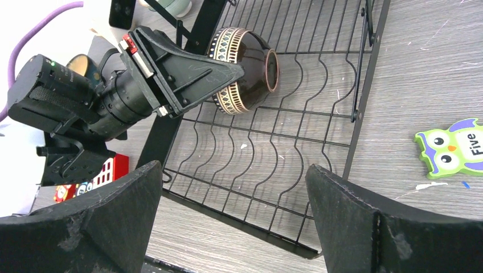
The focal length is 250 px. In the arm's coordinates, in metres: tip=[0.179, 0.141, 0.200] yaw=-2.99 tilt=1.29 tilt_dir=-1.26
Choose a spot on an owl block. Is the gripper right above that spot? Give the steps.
Owl block: at (453, 148)
Going straight down, the gripper lands at: (310, 202)
Error right in the image ≈ 0.150 m
Error up in the image ≈ 0.041 m
Image right, in the arm's axes = (cos(yaw), sin(yaw)) = (cos(-2.99), sin(-2.99)) = (-0.989, -0.151)
Image up, in the arm's axes = (-sin(yaw), cos(yaw)) = (0.151, -0.989)
Move = error right * image right + error up * image up = 0.150 * (-0.989, -0.151) + 0.041 * (0.151, -0.989) = (-0.142, -0.063) m
New position = tip + move = (0.179, 0.141) + (-0.142, -0.063) = (0.037, 0.078) m
Length of the move = sqrt((-0.142)^2 + (-0.063)^2) = 0.155 m
Lined up (within 0.02 m)? 0.155 >= 0.02, so no
